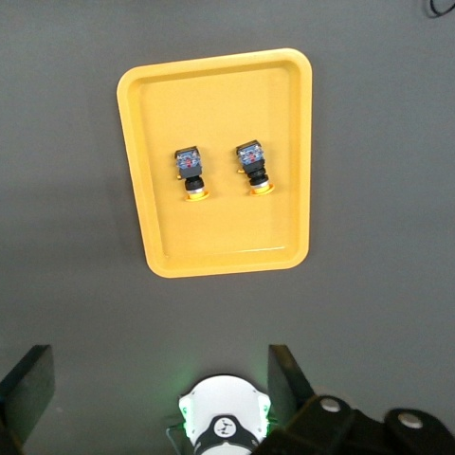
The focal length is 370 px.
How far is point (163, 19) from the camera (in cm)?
49.3
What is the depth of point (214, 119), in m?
0.542
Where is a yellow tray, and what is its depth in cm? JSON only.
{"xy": [216, 103], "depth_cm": 53.2}
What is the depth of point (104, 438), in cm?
85.3
